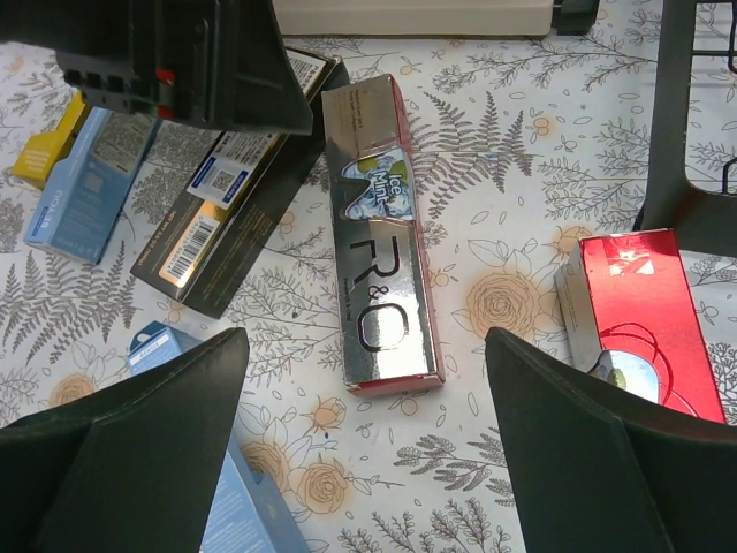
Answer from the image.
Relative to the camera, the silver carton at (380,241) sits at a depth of 0.242 m.
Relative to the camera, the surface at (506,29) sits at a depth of 0.303 m.
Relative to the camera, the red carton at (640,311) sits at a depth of 0.194 m.
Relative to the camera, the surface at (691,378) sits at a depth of 0.181 m.
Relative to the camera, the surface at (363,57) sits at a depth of 0.341 m.
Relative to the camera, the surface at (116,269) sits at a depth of 0.332 m.
